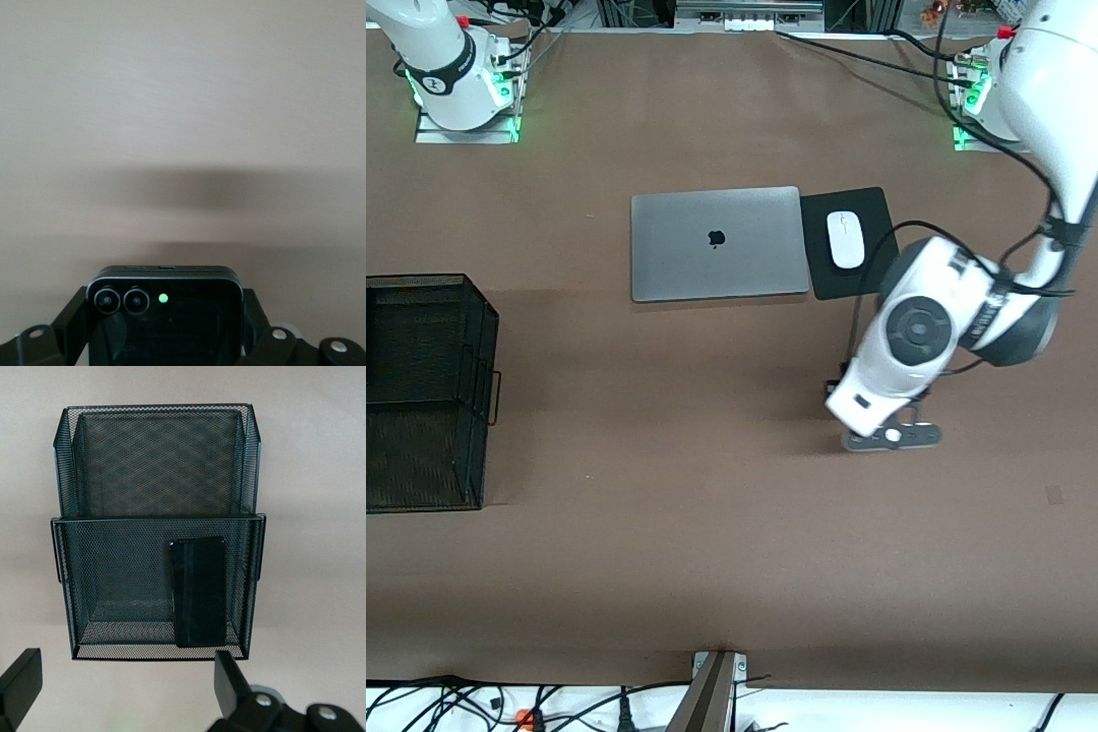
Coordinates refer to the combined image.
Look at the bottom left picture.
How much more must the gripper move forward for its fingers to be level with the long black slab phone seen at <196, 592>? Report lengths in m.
~0.222 m
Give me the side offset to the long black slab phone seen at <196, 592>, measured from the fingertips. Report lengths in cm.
right 7.4 cm
